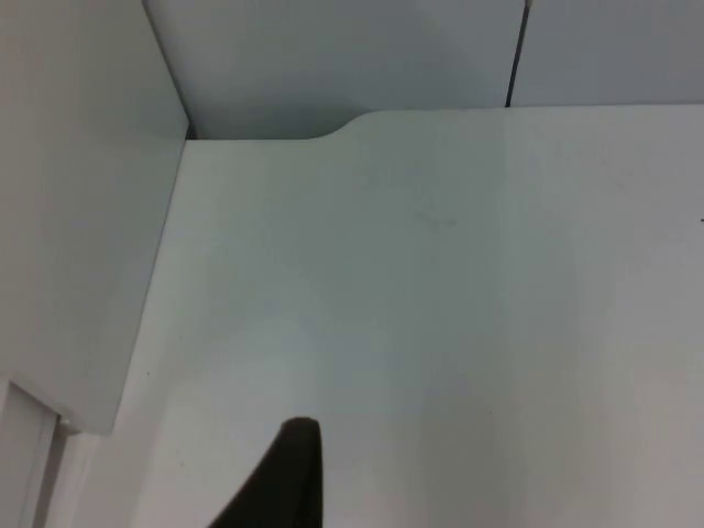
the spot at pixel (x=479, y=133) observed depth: 531 mm
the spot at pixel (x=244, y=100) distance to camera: 537 mm
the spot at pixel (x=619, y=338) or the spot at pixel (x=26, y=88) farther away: the spot at pixel (x=619, y=338)
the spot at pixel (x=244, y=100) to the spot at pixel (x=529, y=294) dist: 269 mm
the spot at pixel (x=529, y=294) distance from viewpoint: 456 mm
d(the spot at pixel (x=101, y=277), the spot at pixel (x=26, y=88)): 122 mm
